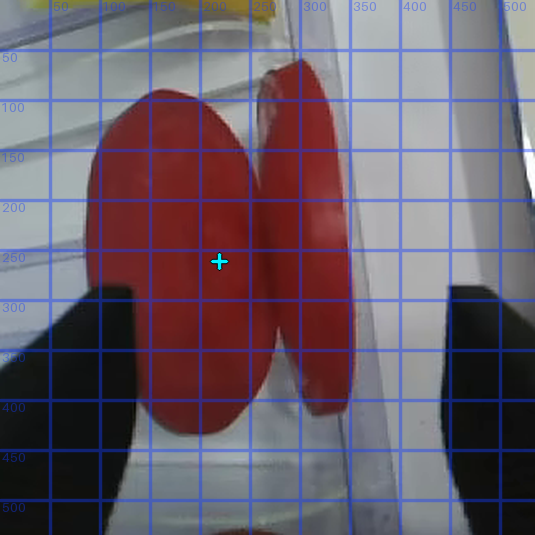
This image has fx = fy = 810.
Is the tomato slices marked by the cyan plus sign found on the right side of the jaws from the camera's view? nope
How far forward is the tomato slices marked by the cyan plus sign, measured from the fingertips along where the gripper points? 8.3 centimeters
